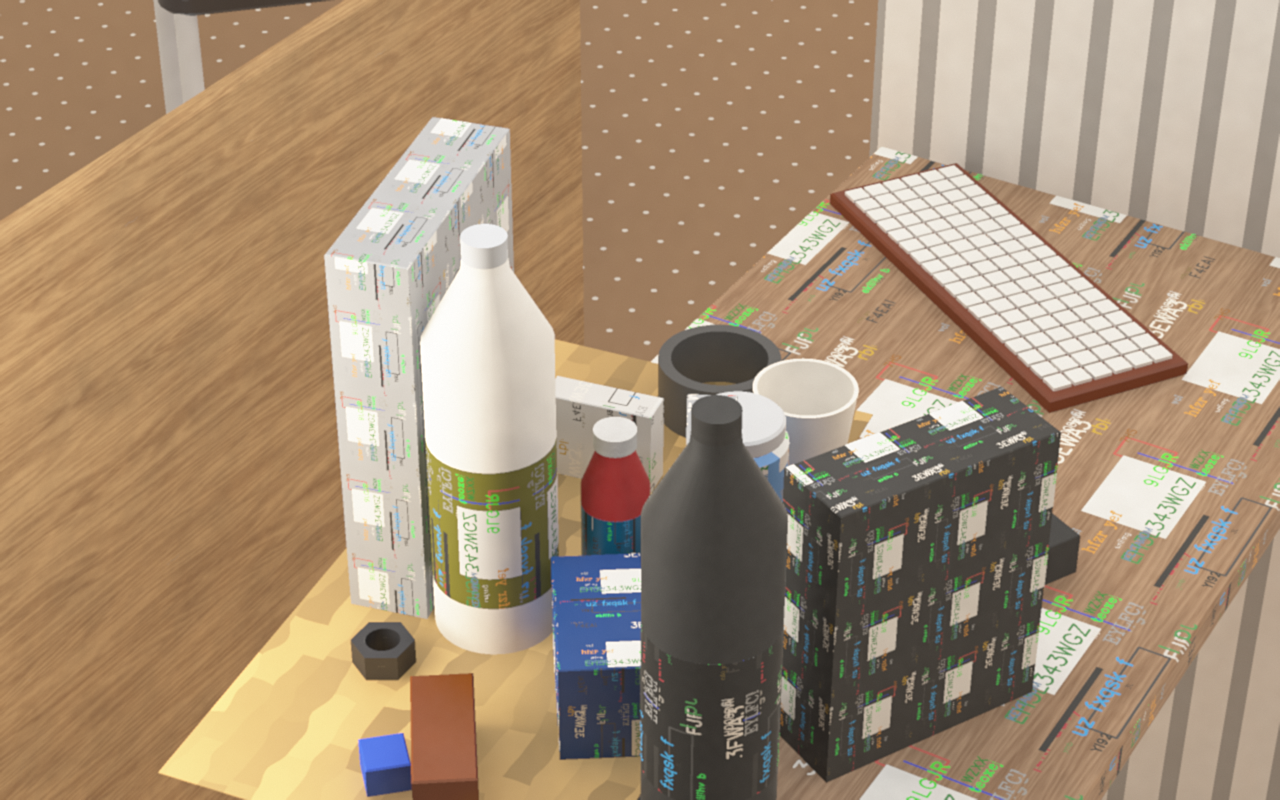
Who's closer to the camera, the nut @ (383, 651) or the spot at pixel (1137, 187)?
The nut @ (383, 651).
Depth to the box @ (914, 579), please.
5.5 feet.
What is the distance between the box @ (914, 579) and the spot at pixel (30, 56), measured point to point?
9.0 feet.
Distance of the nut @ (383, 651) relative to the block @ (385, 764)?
0.4 feet.
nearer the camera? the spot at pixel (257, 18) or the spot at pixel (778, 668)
The spot at pixel (778, 668).
